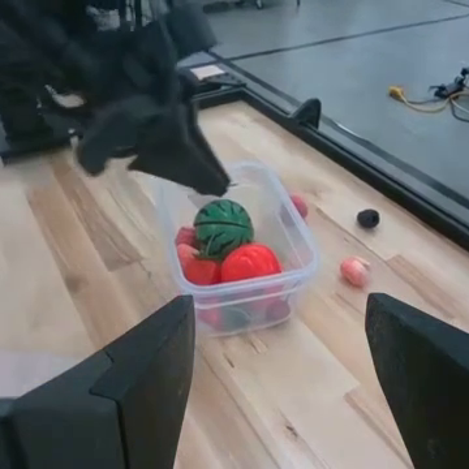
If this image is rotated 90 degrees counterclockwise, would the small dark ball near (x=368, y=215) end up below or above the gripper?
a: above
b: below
a
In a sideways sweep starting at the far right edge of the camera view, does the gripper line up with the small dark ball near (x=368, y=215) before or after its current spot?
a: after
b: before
b
